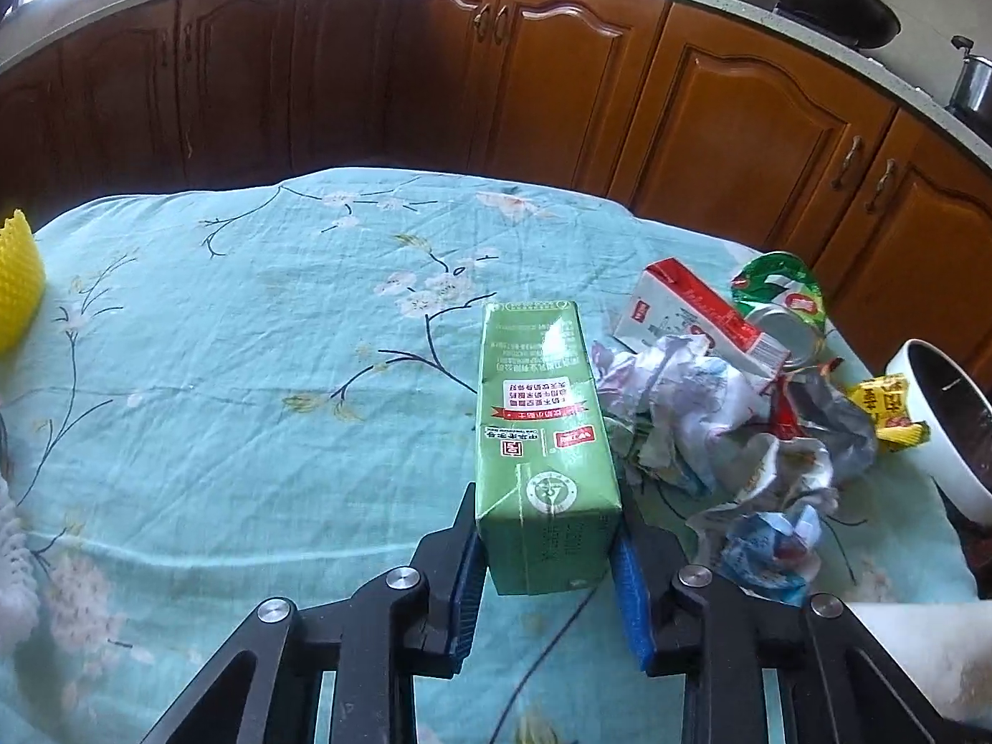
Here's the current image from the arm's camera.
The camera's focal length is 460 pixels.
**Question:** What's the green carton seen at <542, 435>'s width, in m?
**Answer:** 0.031 metres

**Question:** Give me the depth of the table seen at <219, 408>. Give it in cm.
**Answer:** 17.2 centimetres

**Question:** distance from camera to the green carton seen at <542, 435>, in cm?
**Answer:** 11.0 centimetres

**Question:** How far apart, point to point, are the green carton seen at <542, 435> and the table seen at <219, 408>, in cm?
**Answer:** 16.5 centimetres

